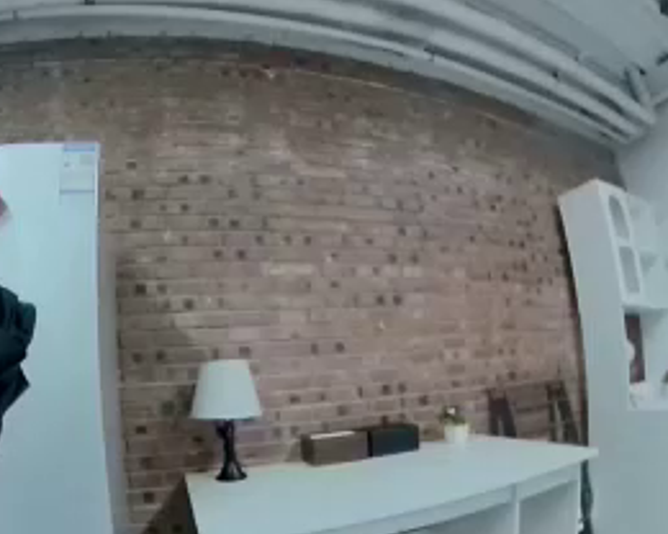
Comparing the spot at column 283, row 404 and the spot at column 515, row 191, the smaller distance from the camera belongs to the spot at column 283, row 404.
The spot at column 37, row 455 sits 1.5 feet from the camera.
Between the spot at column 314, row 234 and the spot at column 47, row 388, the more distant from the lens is the spot at column 314, row 234.
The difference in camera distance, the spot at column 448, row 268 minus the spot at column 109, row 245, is 2.5 feet.
